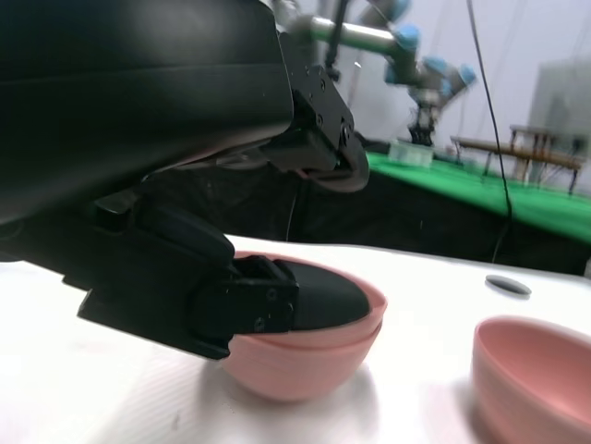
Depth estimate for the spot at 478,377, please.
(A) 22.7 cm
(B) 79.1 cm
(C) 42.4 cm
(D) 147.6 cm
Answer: A
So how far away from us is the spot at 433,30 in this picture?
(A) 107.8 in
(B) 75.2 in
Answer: B
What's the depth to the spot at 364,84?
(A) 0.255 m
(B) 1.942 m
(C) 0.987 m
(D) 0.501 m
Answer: B
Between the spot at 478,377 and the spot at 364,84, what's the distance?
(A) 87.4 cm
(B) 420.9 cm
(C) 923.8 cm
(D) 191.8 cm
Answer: D
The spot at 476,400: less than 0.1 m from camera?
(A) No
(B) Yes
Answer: A
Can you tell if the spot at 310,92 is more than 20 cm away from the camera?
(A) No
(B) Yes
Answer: A
